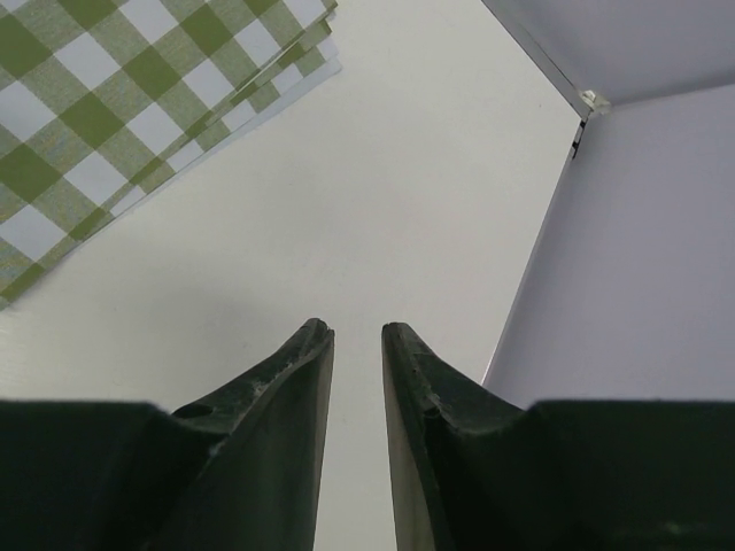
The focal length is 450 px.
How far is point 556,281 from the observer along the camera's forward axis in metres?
0.509

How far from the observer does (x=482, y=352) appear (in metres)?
0.470

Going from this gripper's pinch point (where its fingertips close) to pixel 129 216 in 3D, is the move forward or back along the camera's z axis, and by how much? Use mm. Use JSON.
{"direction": "forward", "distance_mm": 133}

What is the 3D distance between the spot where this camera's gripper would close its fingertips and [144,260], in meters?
0.203

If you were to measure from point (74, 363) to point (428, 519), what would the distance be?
283 mm

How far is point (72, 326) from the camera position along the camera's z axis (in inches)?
10.71

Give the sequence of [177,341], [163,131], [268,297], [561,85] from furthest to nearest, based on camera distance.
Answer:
1. [561,85]
2. [268,297]
3. [177,341]
4. [163,131]

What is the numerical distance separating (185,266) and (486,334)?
0.306 meters

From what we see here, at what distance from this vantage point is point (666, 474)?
0.030 meters

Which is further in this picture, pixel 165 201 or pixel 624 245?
pixel 624 245

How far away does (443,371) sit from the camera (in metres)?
0.096

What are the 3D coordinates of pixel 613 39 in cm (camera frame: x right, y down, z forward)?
(25.7, -24.9, 46.3)

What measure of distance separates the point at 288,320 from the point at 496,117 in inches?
11.30

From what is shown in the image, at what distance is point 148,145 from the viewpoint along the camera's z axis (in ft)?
0.926

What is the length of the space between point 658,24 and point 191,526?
0.557 metres

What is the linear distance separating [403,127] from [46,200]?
10.57 inches

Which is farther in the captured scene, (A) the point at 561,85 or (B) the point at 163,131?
(A) the point at 561,85

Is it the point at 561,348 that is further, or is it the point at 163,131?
the point at 561,348

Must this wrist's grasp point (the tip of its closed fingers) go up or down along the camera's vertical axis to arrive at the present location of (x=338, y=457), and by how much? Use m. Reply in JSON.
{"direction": "down", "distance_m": 0.137}

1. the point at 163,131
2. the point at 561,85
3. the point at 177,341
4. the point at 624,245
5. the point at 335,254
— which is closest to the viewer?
the point at 163,131

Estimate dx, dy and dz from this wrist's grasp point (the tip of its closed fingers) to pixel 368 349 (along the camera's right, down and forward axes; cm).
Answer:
(0.3, 4.4, 24.4)

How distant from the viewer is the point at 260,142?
1.062ft

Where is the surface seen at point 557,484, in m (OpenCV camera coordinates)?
(0.013, 0.014, 0.030)

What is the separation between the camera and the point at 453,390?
3.32 inches

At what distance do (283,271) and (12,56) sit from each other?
20.2 centimetres

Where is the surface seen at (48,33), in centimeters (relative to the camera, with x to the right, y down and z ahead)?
(-17.9, -13.7, 24.7)

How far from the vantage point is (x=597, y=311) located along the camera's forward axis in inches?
18.13
